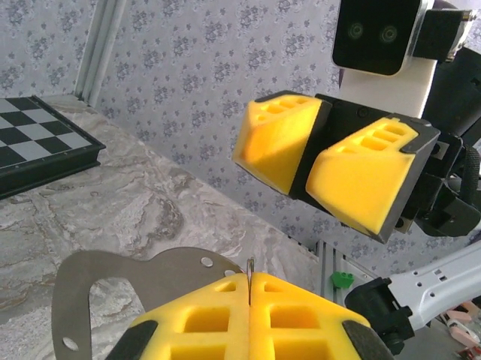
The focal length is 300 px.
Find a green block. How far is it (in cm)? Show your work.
Position in the image: (343, 280)
Endpoints: (331, 280), (353, 280)
Span in the image = 353 − 331 = 22 px
Physical span ≈ 4.5 cm
Depth = focal length × physical span ÷ span in the image = 300 × 4.5 ÷ 22 = 61.4 cm
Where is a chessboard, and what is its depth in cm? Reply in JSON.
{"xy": [43, 148], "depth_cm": 46.3}
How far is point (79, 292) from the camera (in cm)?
35.3
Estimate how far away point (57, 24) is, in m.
0.613
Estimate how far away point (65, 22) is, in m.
0.626
